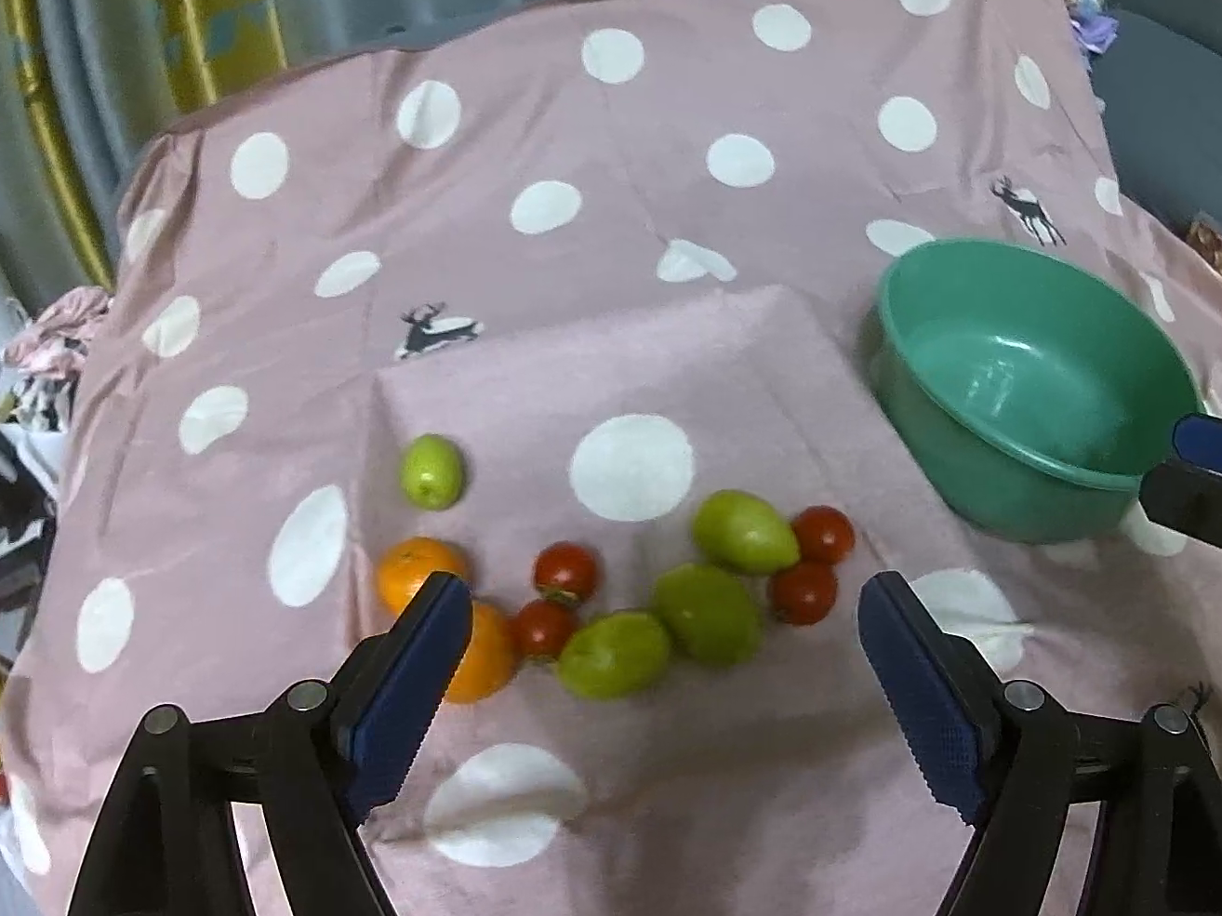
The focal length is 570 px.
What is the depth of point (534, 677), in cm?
23.2
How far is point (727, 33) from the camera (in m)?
0.53
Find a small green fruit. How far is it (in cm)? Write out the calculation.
Location: (742, 532)
Edges: (696, 511), (800, 557)
Size in pixels = √((800 − 696)² + (557 − 511)²) = 114 px
Physical size ≈ 5.1 cm
Depth = focal length × physical size / size in pixels = 570 × 5.1 / 114 = 25.5 cm
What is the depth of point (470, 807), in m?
0.18
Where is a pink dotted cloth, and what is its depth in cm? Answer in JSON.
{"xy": [623, 225], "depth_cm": 48.4}
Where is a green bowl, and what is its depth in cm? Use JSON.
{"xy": [1031, 389], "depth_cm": 33.2}
